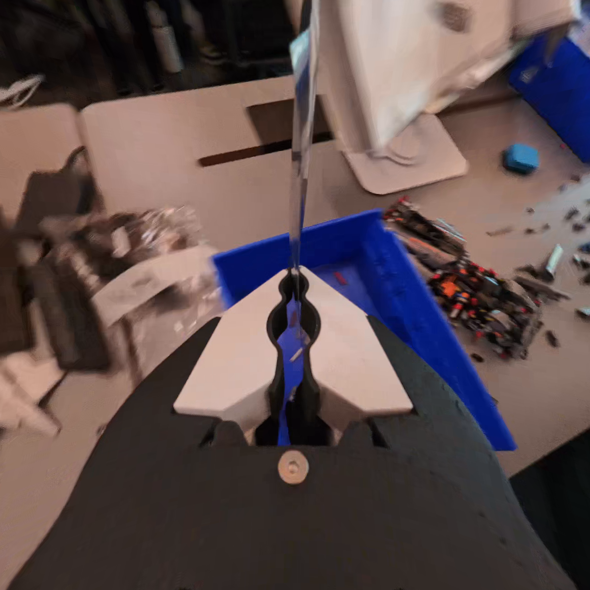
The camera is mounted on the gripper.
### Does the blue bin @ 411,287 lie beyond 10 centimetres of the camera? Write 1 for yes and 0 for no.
1

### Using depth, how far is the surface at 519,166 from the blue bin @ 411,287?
Roughly 42.0 centimetres.

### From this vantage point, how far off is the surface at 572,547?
Roughly 32.9 centimetres.

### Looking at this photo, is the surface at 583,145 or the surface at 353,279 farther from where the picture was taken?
The surface at 583,145.

